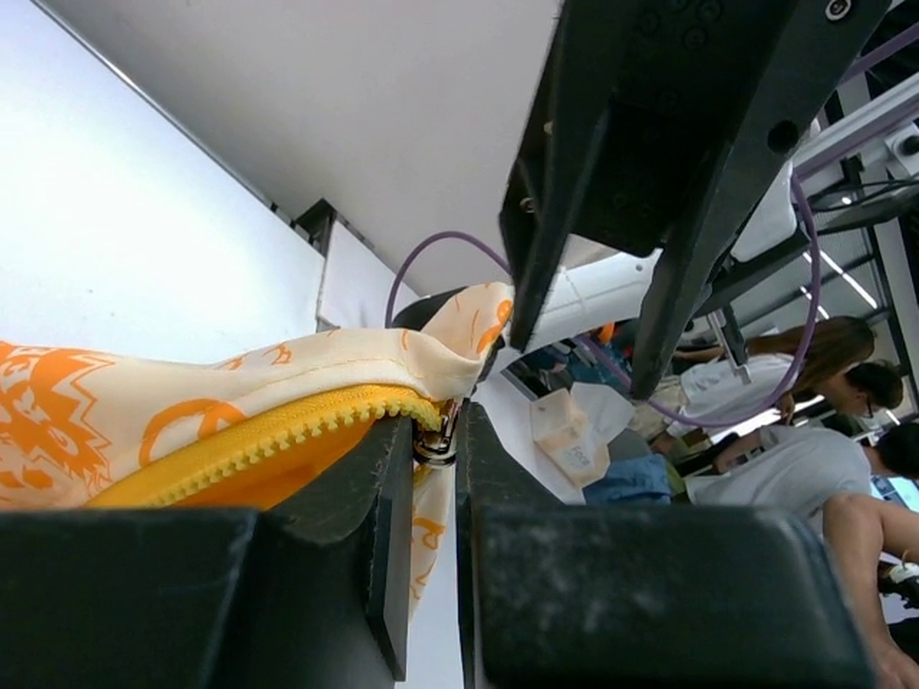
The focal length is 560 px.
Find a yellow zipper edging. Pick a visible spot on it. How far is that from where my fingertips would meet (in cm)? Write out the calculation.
Where the fingertips would meet: pixel (439, 415), depth ≈ 14.9 cm
Yellow zipper edging: pixel (190, 470), depth ≈ 11.8 cm
Ahead = object depth − fingertip depth = 11.8 − 14.9 = -3.1 cm
Right of the fingertips ≈ -5.1 cm
Down from the fingertips ≈ 0.8 cm
Straight-line distance = √(ahead² + right² + down²) = √((-3.1)² + (-5.1)² + 0.8²) = 6.0 cm
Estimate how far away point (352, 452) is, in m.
0.11
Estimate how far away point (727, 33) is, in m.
0.16
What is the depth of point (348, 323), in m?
0.63
